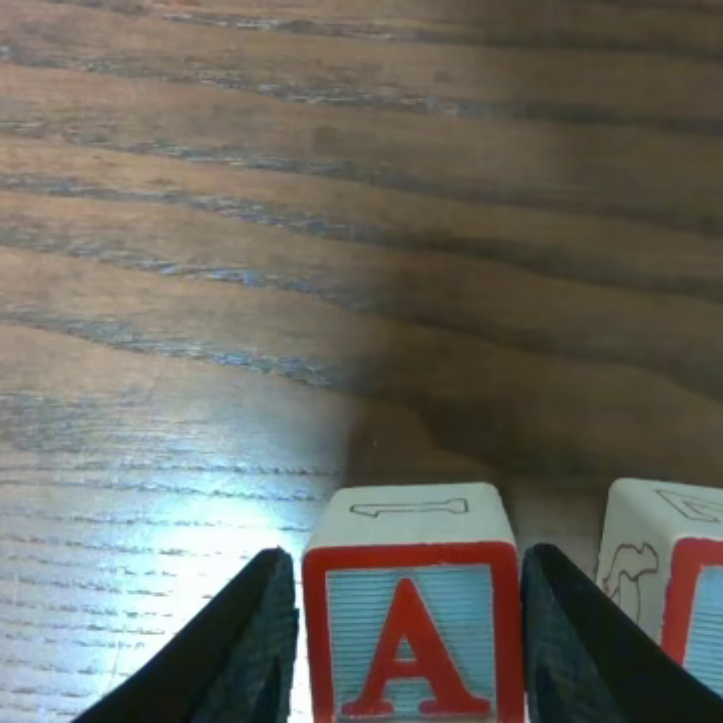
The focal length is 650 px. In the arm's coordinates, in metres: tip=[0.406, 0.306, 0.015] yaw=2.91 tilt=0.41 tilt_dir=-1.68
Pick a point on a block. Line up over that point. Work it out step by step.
Block: pixel (412, 605)
Going straight down, the gripper lands at: (398, 597)
Error right in the picture: about 0.002 m
Error up in the picture: about 0.003 m
Picture right, in the arm's axes = (cos(yaw), sin(yaw)) = (cos(2.91), sin(2.91)) = (-0.973, 0.230)
Picture up, in the arm's axes = (-sin(yaw), cos(yaw)) = (-0.230, -0.973)
Move = error right * picture right + error up * picture up = 0.002 * (-0.973, 0.230) + 0.003 * (-0.230, -0.973) = (-0.003, -0.002) m
New position = tip + move = (0.406, 0.306) + (-0.003, -0.002) = (0.403, 0.304) m
Distance to move = sqrt((-0.003)^2 + (-0.002)^2) = 0.004 m
Lined up already (within 0.02 m)? 0.004 < 0.02, so yes
